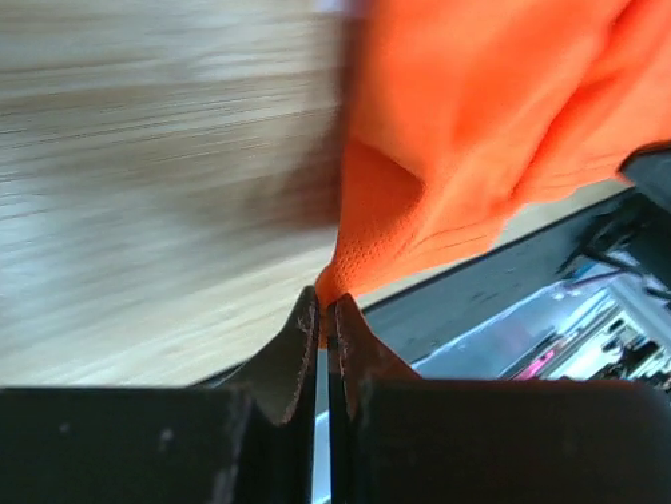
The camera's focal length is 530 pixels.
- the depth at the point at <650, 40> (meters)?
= 0.173
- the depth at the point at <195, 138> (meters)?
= 0.102
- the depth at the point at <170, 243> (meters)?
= 0.122
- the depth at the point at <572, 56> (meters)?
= 0.151
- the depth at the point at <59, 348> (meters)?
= 0.128
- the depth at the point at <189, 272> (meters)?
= 0.135
